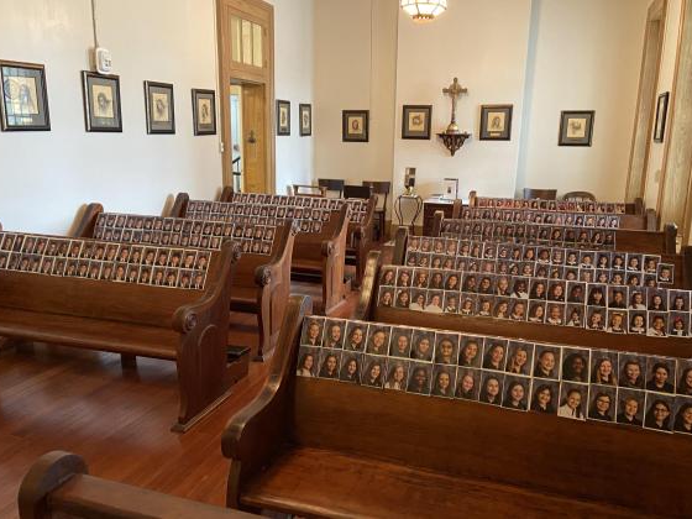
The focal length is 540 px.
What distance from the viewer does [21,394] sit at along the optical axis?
3059mm

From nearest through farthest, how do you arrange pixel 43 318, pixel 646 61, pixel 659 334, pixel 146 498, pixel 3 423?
pixel 146 498
pixel 659 334
pixel 3 423
pixel 43 318
pixel 646 61

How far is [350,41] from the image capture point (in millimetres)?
8298

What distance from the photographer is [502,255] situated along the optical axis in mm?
2866

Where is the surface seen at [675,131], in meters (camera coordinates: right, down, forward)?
(2.84, -1.10, 4.57)

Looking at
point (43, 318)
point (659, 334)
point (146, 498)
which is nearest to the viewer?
point (146, 498)

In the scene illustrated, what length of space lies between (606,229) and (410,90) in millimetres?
4929

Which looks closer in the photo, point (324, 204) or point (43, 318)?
point (43, 318)

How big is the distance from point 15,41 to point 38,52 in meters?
0.19

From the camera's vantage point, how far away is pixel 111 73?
174 inches

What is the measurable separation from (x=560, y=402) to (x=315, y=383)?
734 mm

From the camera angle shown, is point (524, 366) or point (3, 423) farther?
point (3, 423)

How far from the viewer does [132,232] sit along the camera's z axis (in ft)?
13.8

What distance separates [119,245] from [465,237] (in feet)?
7.43

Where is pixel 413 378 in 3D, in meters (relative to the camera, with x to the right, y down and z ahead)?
(0.20, 0.36, 1.63)

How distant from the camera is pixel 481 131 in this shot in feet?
24.9

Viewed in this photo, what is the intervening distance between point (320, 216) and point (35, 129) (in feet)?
7.46

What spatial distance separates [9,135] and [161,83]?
64.6 inches

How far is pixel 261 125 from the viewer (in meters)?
7.20

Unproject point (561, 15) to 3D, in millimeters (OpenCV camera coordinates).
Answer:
(2940, -3326, 7255)

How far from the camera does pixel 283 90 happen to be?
25.0ft

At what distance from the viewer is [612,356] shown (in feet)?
4.83

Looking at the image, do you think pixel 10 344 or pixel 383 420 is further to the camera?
pixel 10 344
